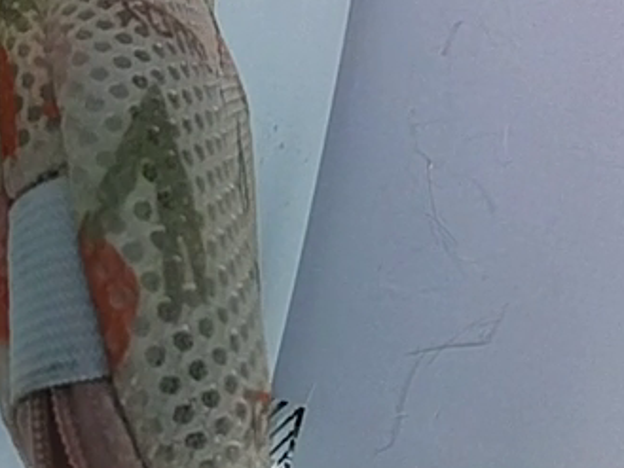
how far away is the point at (x=116, y=203) from the camera in this shot
[1] 19.7 centimeters [2] 7.8 centimeters [3] 12.4 centimeters [4] 31.4 centimeters
=> 2
The point at (x=298, y=154) or the point at (x=376, y=23): which one is farther away from the camera?
[1] the point at (x=376, y=23) [2] the point at (x=298, y=154)
=> 1
Depth comparison between the point at (x=349, y=226) and the point at (x=44, y=69): which is farther?
[1] the point at (x=44, y=69) [2] the point at (x=349, y=226)
=> 2
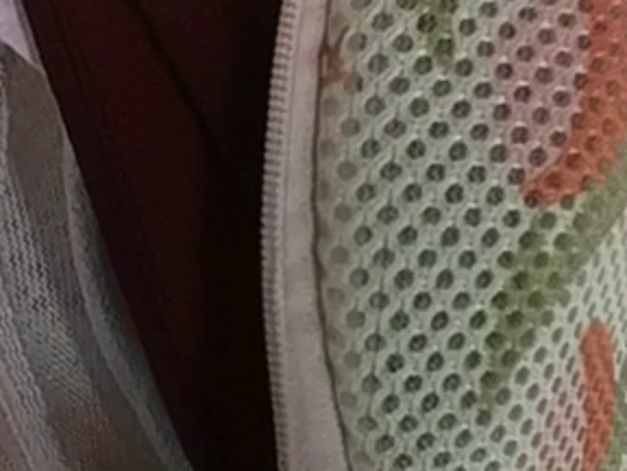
how far away is the point at (x=133, y=27) from the camera in this shot
[1] 8.2 centimeters [2] 17.0 centimeters
=> 1
Depth comparison between the point at (x=469, y=179) and the point at (x=99, y=465): which is farther?
[1] the point at (x=469, y=179) [2] the point at (x=99, y=465)
=> 2
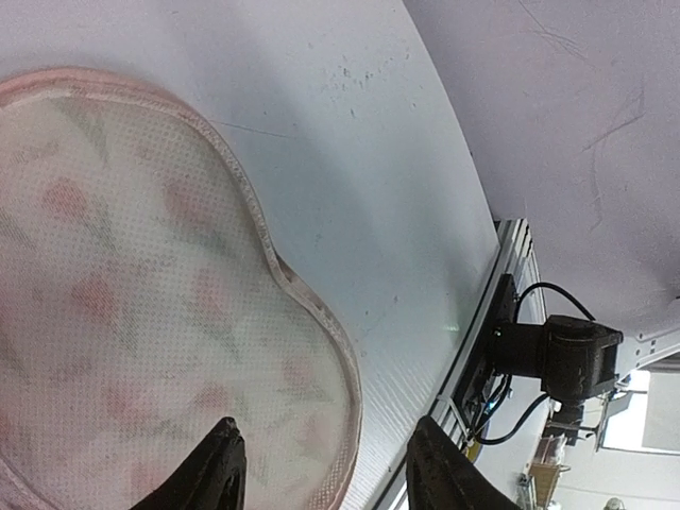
how far away is the point at (x=344, y=439) from the camera in this shot
[1] 36.4 centimeters [2] 24.0 centimeters [3] 15.8 centimeters
=> 2
Depth comparison between the point at (x=487, y=452) and the point at (x=360, y=109): which is farther?
[1] the point at (x=487, y=452) [2] the point at (x=360, y=109)
=> 1
